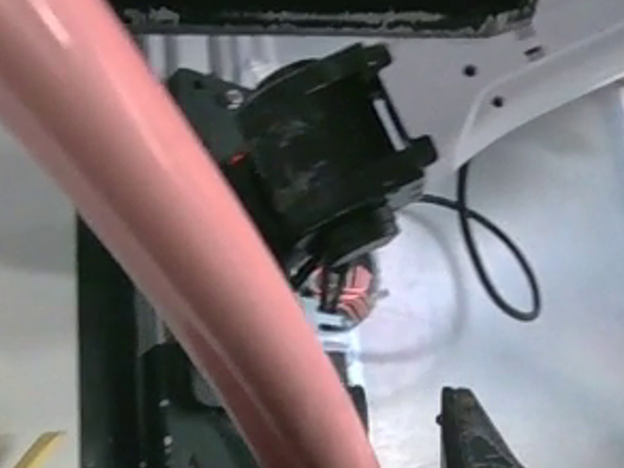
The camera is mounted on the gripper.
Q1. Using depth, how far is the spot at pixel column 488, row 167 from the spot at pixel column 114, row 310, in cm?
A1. 34.1cm

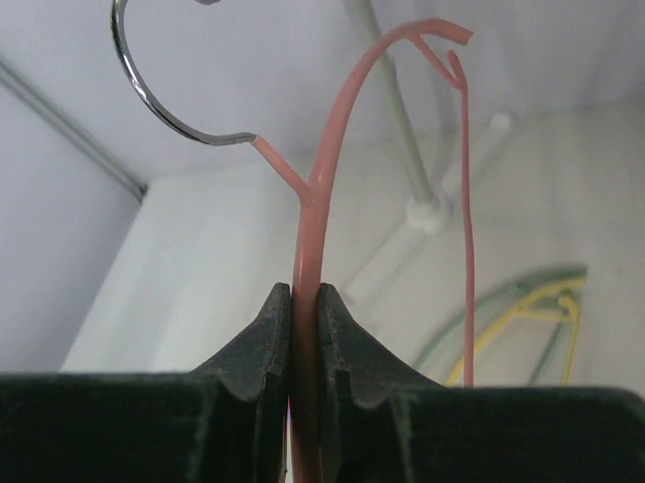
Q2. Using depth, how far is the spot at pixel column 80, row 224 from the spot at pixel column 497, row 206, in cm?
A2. 80.2cm

